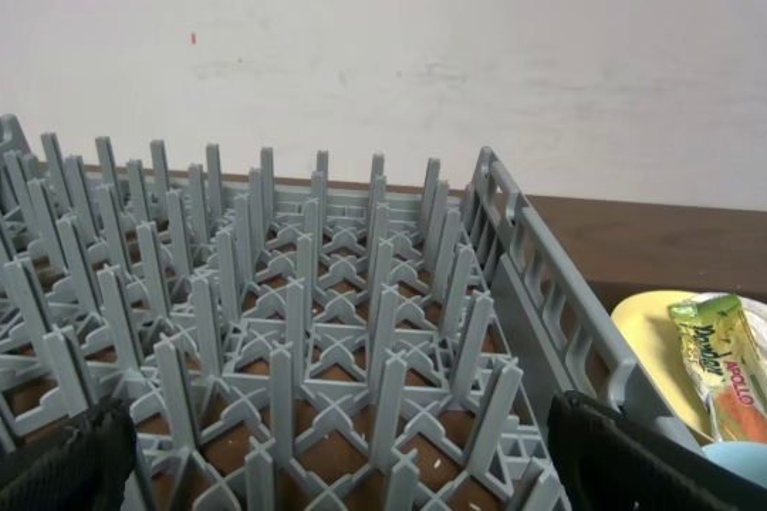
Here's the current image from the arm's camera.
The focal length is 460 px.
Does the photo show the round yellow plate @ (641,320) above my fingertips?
Yep.

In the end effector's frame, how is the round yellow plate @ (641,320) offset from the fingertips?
Right by 25.3 centimetres; down by 14.3 centimetres; forward by 24.7 centimetres.

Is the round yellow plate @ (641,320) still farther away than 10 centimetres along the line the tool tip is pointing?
Yep.

